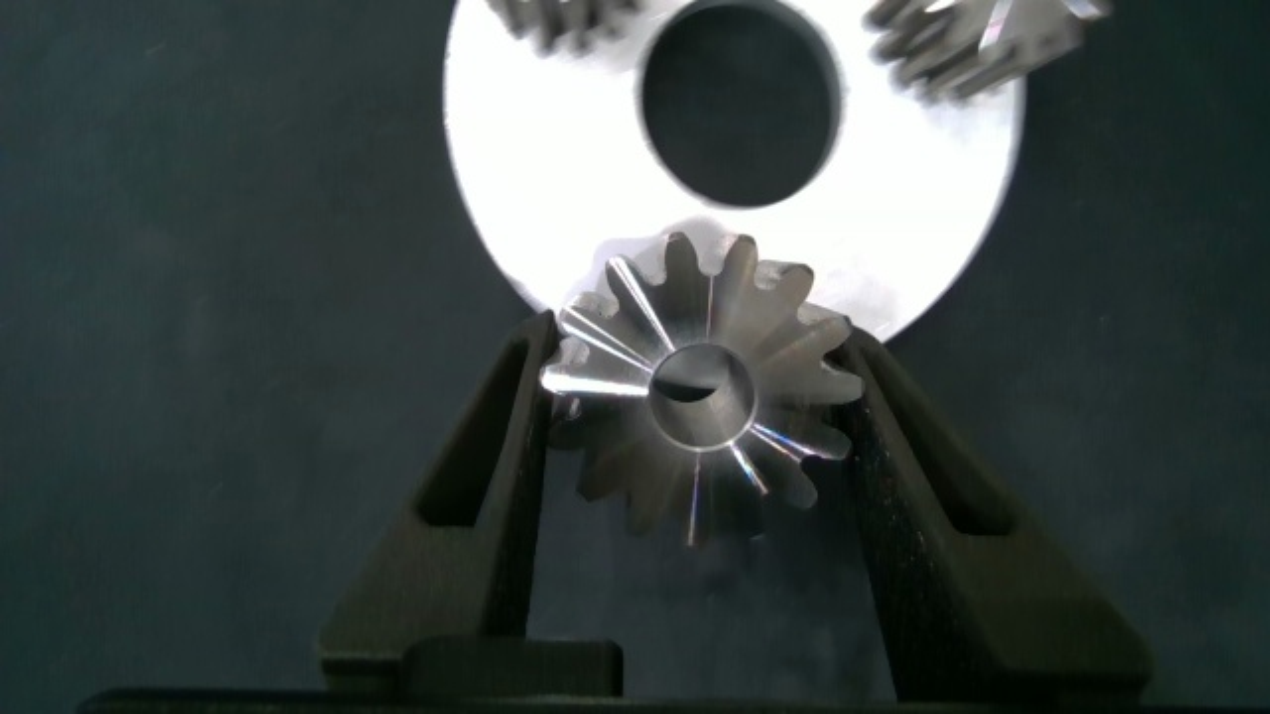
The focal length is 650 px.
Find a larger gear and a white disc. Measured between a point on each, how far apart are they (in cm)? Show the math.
Larger gear: at (681, 427), depth: about 10.2 cm
White disc: at (576, 197), depth: about 15.6 cm
Gap in the image plane: about 5.4 cm
Depth gap = 15.6 - 10.2 = 5.4 cm
Distance = sqrt(gap in the image plane^2 + depth gap^2) = sqrt(5.4^2 + 5.4^2) = 7.6 cm
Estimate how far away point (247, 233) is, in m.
0.161
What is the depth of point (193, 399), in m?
0.164
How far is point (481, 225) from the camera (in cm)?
15.7
